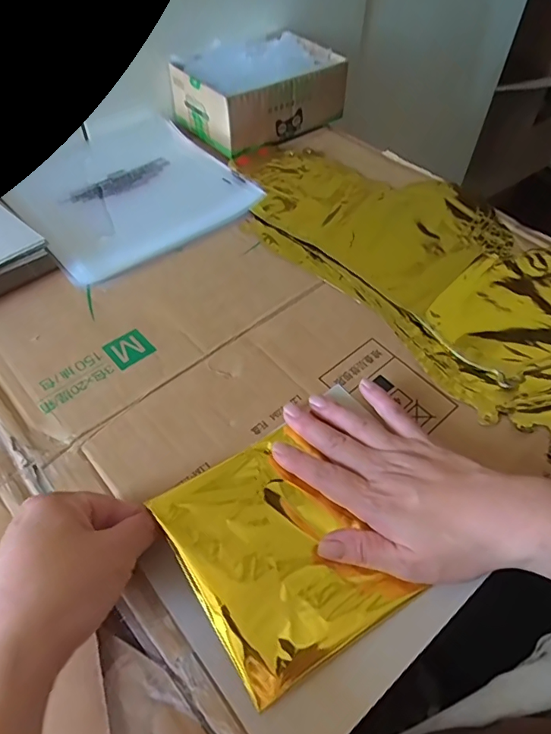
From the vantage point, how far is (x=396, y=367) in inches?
16.06

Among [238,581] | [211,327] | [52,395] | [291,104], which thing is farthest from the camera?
[291,104]

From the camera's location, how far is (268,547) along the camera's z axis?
0.306m

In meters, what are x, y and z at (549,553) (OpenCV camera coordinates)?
(0.152, 0.104, 0.274)

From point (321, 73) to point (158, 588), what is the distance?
22.48 inches

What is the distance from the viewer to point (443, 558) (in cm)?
28.6

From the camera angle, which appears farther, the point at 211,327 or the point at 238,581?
the point at 211,327

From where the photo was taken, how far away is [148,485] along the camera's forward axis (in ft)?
1.111

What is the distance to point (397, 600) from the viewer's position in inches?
11.56

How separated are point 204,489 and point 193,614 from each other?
73 mm

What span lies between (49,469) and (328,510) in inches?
7.71

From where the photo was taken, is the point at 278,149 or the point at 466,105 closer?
the point at 278,149

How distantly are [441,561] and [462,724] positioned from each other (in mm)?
246

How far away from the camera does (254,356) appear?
1.346ft

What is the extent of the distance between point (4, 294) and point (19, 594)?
1.058 ft

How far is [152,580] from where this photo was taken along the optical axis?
304 mm

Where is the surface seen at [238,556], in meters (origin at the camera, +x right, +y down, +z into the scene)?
(-0.022, 0.115, 0.298)

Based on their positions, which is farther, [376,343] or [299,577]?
[376,343]

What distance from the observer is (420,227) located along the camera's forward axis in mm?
530

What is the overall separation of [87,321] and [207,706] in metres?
0.306

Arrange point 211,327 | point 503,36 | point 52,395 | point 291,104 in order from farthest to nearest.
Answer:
point 503,36 > point 291,104 > point 211,327 > point 52,395

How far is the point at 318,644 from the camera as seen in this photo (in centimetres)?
27.9

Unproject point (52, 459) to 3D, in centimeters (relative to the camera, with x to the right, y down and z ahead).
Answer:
(-15.8, 6.5, 35.2)
